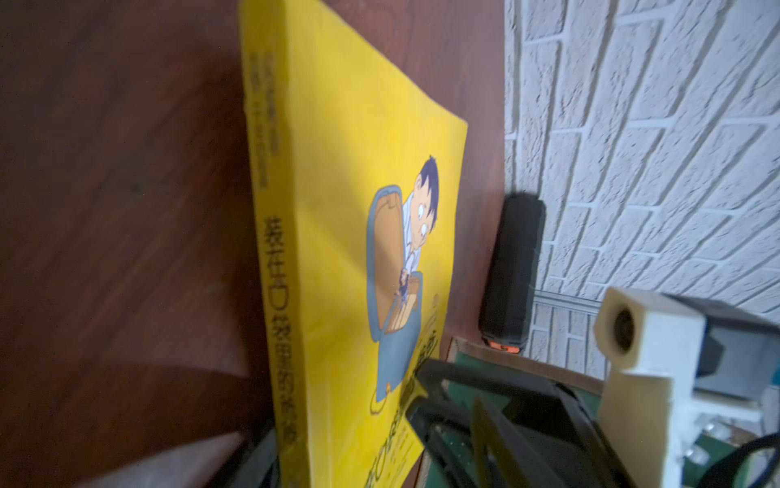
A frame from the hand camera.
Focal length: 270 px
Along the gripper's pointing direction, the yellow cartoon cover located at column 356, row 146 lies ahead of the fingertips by 1 inch.
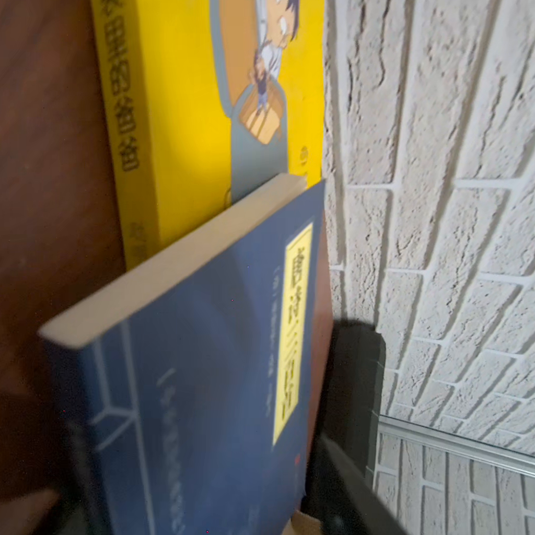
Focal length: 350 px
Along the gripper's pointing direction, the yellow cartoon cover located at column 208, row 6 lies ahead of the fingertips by 2 inches.
